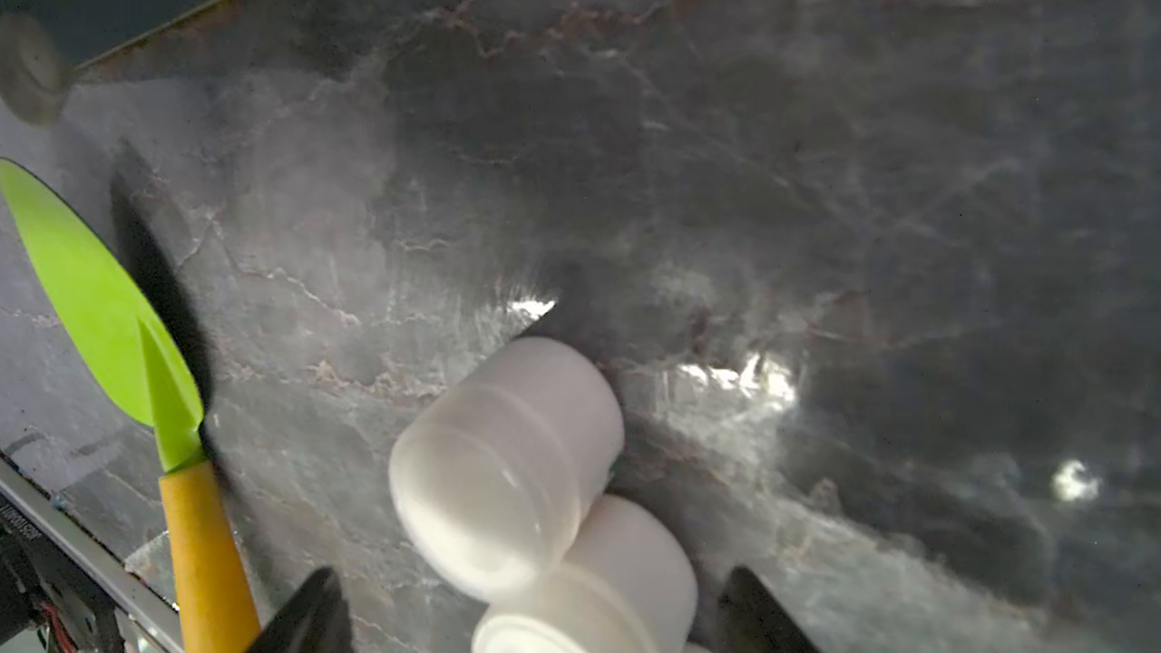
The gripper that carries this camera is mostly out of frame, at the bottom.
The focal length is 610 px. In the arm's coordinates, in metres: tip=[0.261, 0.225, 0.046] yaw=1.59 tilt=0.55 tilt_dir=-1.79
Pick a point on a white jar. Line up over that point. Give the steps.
White jar: pixel (578, 648)
Spot straight below the gripper: (548, 578)
Offset right in the picture ≈ 0.007 m
Offset up in the picture ≈ -0.009 m
Picture right, in the arm's axes = (cos(yaw), sin(yaw)) = (cos(1.59), sin(1.59)) = (-0.019, 1.000)
Picture up, in the arm's axes = (-sin(yaw), cos(yaw)) = (-1.000, -0.019)
Move = offset right · picture right + offset up · picture up = 0.007 · (-0.019, 1.000) + (-0.009) · (-1.000, -0.019) = (0.009, 0.007) m
Goal = tip + move = (0.261, 0.225) + (0.009, 0.007) = (0.270, 0.232) m
Length of the move = √(0.009² + 0.007²) = 0.011 m
Already lined up (within 0.02 m)? 0.011 < 0.02, so yes
